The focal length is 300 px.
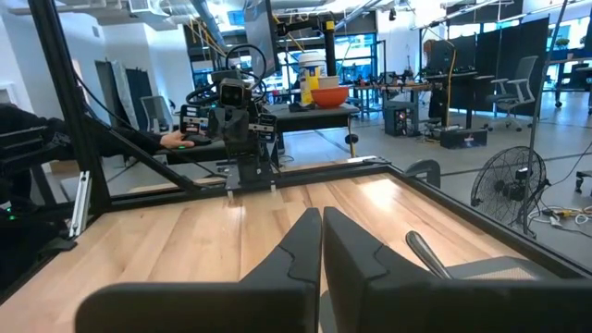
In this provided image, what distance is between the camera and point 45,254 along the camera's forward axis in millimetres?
537

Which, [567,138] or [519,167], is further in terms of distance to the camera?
[567,138]

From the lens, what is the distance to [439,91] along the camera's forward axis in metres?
4.37

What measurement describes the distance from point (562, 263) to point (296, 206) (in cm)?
42.9

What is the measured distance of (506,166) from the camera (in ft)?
5.80

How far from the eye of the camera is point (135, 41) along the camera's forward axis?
4.91 metres

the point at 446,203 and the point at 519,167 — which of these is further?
the point at 519,167

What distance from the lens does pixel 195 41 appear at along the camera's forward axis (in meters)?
5.04

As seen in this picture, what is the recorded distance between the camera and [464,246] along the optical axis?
441mm

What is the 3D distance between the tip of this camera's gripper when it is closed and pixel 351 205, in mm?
528

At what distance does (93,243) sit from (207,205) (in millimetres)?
231

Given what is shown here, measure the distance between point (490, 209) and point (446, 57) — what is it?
3.14 meters

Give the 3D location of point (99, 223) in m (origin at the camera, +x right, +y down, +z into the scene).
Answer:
(-0.428, 0.120, 0.658)

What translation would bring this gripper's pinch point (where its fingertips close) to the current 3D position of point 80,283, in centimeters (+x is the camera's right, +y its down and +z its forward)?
(-32.9, 15.4, 33.7)

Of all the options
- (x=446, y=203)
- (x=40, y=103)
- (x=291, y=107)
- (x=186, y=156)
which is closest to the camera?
(x=446, y=203)

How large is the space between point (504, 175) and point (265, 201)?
1.72 meters

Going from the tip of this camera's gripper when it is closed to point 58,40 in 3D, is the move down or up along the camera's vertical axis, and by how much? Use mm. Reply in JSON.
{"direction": "up", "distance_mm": 279}

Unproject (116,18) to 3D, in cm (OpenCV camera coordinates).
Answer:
(-284.6, -241.1, 477.9)

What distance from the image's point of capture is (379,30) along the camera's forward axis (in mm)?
4980

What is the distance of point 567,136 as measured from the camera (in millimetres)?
3814

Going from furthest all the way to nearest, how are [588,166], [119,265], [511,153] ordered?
[588,166] > [511,153] > [119,265]

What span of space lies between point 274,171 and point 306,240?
74.0 cm

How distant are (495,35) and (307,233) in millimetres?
5300

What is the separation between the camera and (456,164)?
10.762ft

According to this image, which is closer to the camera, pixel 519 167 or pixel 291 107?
pixel 291 107

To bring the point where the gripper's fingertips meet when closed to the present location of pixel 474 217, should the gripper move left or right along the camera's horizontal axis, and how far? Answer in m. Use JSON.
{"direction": "right", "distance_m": 0.292}

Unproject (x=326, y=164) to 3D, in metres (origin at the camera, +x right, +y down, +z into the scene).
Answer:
(0.097, -0.014, 0.895)
